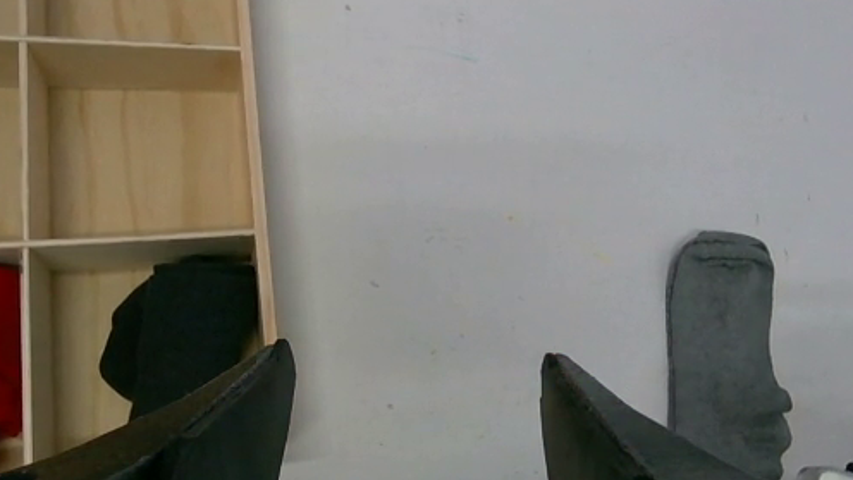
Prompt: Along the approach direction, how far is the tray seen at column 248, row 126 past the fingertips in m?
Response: 0.217 m

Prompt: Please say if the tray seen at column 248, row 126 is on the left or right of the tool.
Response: left

